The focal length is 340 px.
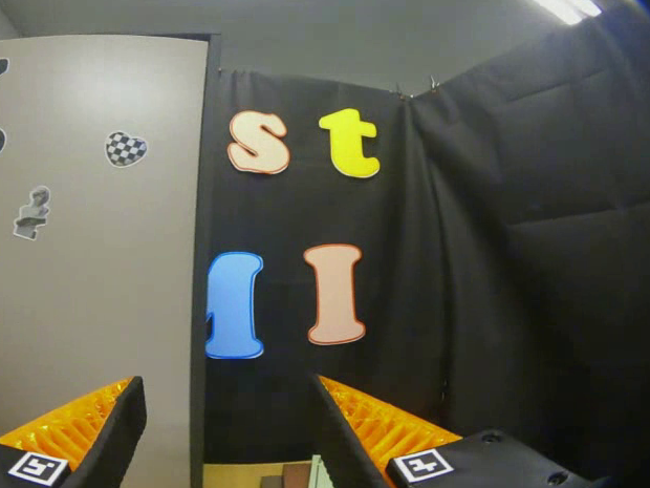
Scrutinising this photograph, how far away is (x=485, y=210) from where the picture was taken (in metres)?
0.88

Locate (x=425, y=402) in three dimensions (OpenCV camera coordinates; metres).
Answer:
(0.320, 0.497, 0.845)

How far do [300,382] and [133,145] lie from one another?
849mm

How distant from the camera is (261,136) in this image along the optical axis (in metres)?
1.07

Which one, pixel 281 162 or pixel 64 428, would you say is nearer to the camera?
pixel 64 428

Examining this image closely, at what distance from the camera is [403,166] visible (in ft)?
3.81

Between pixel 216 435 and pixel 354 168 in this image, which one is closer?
pixel 216 435

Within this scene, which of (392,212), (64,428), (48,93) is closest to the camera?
(64,428)

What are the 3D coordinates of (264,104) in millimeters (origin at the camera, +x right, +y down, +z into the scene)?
(-192, -580, 1127)

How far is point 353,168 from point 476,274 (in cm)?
56.2

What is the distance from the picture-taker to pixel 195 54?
1.342 feet

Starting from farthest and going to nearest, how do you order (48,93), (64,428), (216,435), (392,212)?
(392,212)
(216,435)
(48,93)
(64,428)

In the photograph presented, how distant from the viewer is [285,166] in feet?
3.49

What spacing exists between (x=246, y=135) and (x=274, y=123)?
0.12 m

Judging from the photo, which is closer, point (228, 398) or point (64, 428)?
point (64, 428)

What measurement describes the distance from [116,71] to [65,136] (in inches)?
5.44

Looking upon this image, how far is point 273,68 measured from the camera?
1.28 meters

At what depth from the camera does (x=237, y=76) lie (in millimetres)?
1148

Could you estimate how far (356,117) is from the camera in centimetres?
120.0

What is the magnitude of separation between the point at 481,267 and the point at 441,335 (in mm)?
235

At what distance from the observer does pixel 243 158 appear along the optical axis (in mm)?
1028

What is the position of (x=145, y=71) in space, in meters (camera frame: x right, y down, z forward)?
(-0.237, -0.286, 0.372)

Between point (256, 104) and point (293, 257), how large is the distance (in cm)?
64.9
